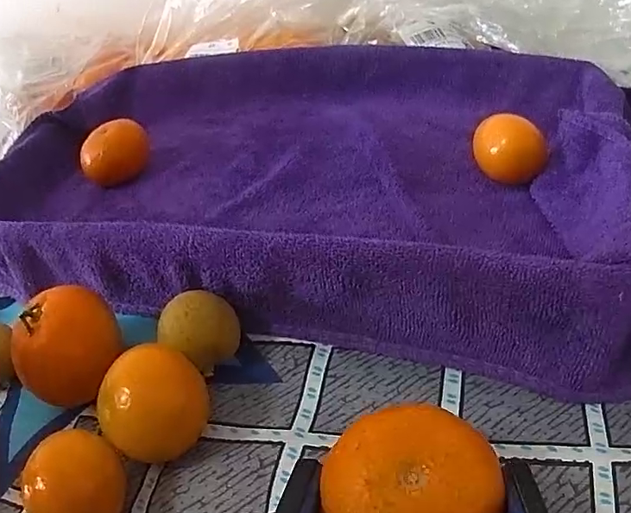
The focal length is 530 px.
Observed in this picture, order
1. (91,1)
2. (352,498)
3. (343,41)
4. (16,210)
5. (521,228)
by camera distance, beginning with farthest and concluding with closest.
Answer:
(91,1) > (343,41) > (16,210) > (521,228) > (352,498)

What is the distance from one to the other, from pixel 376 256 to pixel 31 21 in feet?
1.945

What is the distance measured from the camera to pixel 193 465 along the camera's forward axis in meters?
0.145

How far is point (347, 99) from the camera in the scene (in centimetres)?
32.4

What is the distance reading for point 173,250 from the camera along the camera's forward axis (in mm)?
173

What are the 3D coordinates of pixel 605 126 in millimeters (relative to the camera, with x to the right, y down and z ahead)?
(117, -59, 195)

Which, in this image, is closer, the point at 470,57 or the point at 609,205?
the point at 609,205

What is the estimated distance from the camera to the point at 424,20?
34.0 centimetres

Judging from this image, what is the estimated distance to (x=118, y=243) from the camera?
0.600 ft

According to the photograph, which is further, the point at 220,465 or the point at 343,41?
the point at 343,41

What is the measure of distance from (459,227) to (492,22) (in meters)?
0.200

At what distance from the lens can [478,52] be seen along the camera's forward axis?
0.293 metres

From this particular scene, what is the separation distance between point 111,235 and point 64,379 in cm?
5.4

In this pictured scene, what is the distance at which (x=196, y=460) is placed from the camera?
0.146 m

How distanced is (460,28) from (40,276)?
0.290m

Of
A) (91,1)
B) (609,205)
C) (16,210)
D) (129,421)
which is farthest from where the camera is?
(91,1)

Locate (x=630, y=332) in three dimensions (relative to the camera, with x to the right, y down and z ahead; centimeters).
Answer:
(8.5, 1.9, 12.5)

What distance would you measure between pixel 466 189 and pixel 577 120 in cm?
5.8

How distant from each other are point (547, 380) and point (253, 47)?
0.330 metres

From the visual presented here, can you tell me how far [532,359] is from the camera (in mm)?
141

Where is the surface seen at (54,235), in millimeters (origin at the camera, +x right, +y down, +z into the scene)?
(-105, -12, 196)

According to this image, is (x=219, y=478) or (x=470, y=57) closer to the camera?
(x=219, y=478)

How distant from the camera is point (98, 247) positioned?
18.7 centimetres
